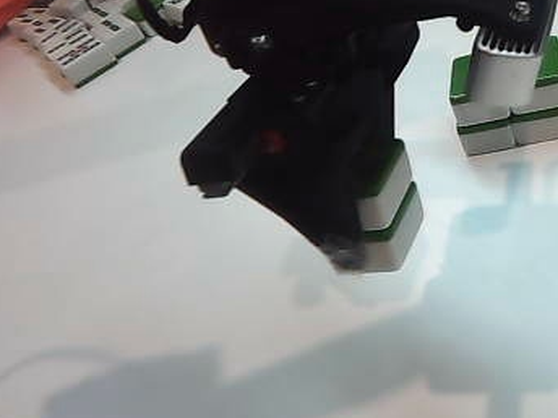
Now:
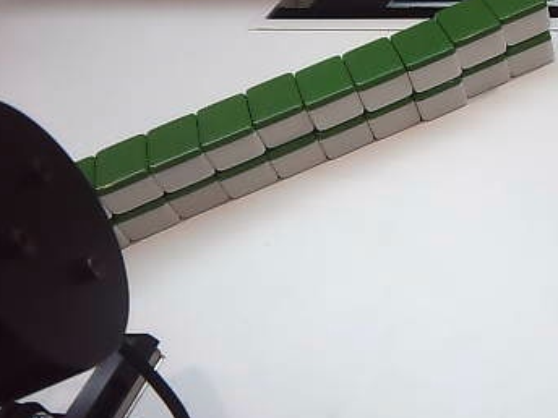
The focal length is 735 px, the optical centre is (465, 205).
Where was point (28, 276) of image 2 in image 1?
moved
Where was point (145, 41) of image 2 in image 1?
out of view
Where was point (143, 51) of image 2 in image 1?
out of view
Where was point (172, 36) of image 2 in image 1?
out of view
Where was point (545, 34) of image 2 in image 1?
out of view
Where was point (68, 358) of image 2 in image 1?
on the gripper
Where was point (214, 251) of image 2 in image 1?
out of view
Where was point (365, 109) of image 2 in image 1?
out of view
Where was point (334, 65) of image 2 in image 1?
out of view
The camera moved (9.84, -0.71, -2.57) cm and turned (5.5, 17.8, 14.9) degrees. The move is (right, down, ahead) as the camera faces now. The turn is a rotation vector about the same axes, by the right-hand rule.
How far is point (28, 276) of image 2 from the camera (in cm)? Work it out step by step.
In image 1: it moved, so can't triangulate
Estimated depth ≈ 14.6 cm
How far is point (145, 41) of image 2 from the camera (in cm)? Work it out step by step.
In image 1: out of view, so can't triangulate
Estimated depth ≈ 66.3 cm
